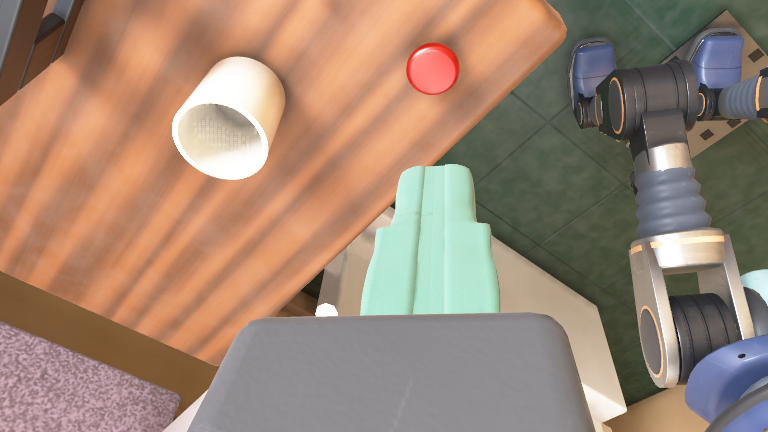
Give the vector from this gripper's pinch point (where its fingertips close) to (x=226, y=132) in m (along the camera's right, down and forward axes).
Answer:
(-0.148, -0.061, 0.282)

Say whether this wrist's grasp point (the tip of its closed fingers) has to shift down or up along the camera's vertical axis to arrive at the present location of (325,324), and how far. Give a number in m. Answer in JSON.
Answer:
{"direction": "down", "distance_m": 0.018}

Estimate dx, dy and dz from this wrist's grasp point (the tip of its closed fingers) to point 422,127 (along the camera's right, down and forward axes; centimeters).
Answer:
(1.6, -6.8, 29.3)

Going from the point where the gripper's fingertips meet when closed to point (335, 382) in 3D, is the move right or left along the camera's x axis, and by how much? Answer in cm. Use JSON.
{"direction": "left", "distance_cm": 2.0}

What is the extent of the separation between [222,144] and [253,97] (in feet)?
0.215

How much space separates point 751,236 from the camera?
1.543 metres

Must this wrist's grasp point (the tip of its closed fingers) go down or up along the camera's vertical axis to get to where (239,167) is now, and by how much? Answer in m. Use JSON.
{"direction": "up", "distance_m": 0.030}

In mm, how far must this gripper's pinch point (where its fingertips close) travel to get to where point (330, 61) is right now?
290

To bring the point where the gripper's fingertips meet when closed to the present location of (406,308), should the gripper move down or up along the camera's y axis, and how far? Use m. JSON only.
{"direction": "down", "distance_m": 0.026}

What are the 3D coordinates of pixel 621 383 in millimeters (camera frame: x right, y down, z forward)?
(904, 638, 2057)

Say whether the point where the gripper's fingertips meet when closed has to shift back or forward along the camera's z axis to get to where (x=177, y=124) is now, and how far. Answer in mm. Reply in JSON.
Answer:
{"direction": "forward", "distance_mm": 219}

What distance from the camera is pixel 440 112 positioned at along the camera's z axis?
0.451 metres

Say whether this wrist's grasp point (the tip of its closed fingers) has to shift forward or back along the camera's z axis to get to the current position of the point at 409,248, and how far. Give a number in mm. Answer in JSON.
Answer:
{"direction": "back", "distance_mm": 46}

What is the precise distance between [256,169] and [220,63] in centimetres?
9.1

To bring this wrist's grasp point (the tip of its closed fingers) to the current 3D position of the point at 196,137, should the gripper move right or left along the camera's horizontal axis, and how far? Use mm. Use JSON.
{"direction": "left", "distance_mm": 162}

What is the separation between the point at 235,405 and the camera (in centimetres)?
4.3

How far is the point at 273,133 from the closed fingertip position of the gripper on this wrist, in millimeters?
268

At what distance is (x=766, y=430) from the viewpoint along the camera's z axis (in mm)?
500

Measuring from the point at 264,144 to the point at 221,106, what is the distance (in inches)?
3.54

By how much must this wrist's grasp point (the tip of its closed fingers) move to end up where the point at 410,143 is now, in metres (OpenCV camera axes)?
(0.007, -0.055, 0.305)
